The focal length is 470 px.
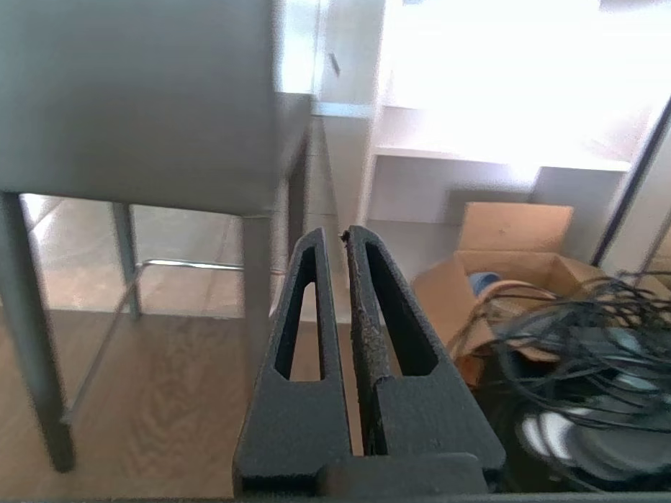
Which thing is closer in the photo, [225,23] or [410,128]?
[225,23]

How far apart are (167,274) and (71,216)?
1.547ft

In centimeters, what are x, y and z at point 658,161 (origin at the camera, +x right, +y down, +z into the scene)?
(60.6, -16.9, 91.5)

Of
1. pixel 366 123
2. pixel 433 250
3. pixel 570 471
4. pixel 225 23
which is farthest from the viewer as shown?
pixel 433 250

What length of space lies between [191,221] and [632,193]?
46.01 inches

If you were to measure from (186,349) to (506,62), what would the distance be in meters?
0.993

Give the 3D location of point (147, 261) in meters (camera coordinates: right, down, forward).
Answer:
(-0.512, 0.028, 1.242)

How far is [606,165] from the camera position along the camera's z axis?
3.152 ft

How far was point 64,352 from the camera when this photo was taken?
37.71 inches

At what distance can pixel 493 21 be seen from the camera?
107.8cm

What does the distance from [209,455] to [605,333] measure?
65.0 centimetres

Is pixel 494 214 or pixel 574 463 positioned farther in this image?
pixel 494 214

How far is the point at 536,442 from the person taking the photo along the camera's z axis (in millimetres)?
572

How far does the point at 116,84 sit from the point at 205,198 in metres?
0.133

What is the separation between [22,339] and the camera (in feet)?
1.968

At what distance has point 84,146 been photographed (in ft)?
1.470

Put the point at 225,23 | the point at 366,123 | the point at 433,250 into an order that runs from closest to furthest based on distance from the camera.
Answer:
the point at 225,23
the point at 366,123
the point at 433,250

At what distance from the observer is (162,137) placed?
44.4cm

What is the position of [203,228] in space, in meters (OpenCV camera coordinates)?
(-0.414, -0.072, 1.438)

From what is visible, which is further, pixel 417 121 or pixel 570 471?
pixel 417 121

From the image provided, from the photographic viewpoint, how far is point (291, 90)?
494 millimetres

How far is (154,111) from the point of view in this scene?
430 mm

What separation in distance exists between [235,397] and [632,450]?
63.9cm
